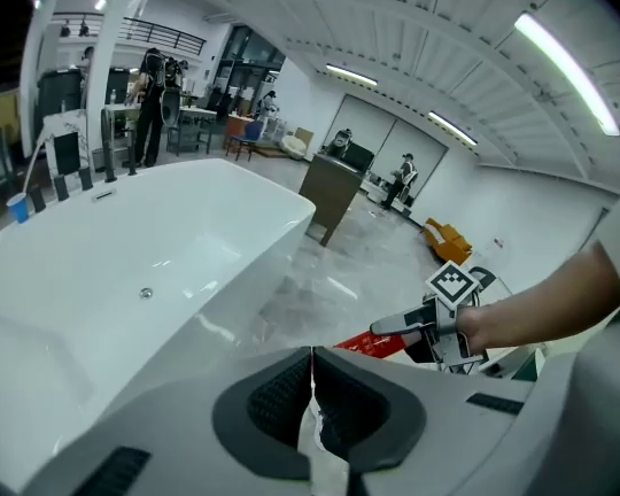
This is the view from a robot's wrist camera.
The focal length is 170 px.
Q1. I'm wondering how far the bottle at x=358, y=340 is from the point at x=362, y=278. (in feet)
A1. 4.5 feet

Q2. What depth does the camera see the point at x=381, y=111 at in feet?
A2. 13.1 feet

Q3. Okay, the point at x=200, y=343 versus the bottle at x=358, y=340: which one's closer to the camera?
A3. the bottle at x=358, y=340

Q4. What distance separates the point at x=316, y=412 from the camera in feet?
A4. 2.0 feet

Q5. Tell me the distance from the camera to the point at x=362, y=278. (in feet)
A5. 5.2 feet

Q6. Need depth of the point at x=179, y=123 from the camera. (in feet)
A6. 6.6 feet

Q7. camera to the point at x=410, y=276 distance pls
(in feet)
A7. 6.8 feet

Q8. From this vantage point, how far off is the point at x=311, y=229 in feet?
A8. 6.4 feet

